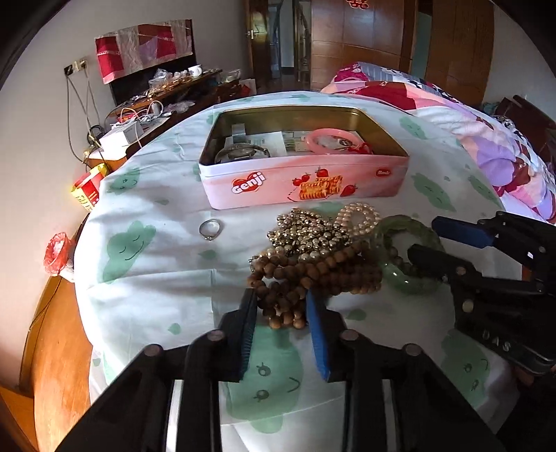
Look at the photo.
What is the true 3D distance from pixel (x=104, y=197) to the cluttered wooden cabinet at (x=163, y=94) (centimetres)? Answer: 114.0
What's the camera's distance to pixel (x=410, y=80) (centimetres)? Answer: 83.0
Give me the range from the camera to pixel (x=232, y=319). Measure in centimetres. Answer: 8.9
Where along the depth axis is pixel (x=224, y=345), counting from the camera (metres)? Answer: 0.072
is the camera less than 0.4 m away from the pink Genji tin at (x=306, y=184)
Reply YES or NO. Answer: YES
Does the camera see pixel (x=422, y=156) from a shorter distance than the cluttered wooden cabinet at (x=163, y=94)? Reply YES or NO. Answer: YES
